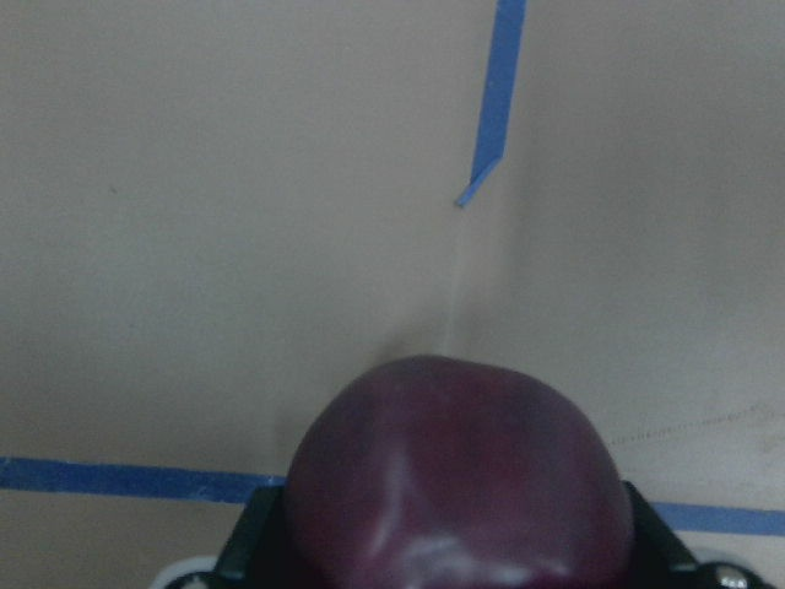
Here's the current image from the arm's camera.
To line up on the dark purple apple, the camera view shows the gripper should go up.
